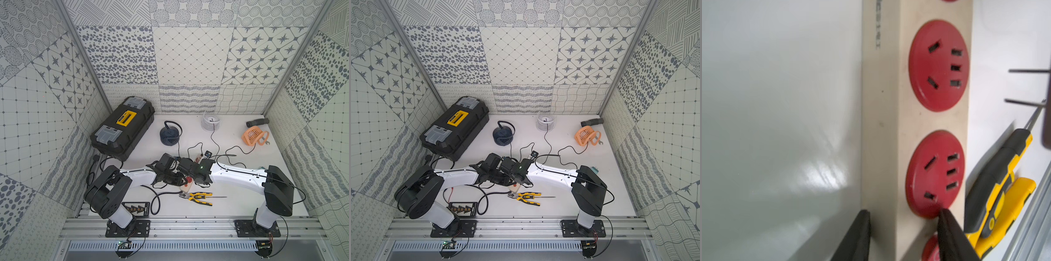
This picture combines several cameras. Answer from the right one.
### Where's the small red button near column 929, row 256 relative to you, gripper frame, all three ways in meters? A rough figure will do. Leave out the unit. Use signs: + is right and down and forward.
+0.01, +0.01, -0.01

